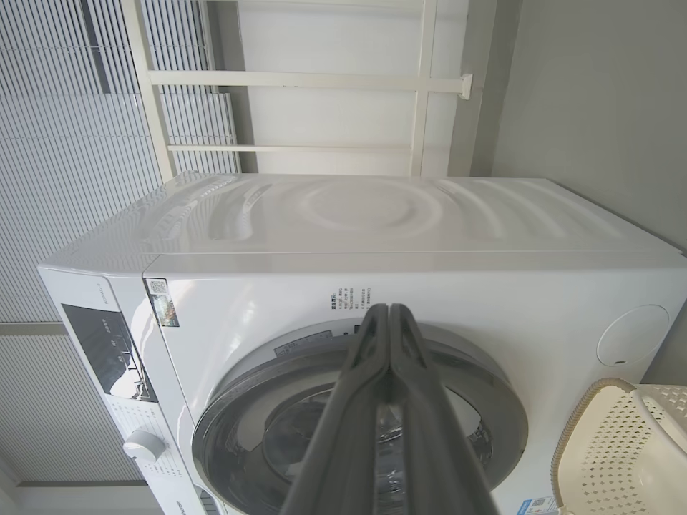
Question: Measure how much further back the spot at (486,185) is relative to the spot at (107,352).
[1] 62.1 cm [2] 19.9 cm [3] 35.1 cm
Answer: [2] 19.9 cm

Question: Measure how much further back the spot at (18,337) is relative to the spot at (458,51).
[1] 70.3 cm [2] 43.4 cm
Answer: [2] 43.4 cm

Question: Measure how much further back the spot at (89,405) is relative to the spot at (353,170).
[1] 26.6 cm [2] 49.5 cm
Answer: [2] 49.5 cm

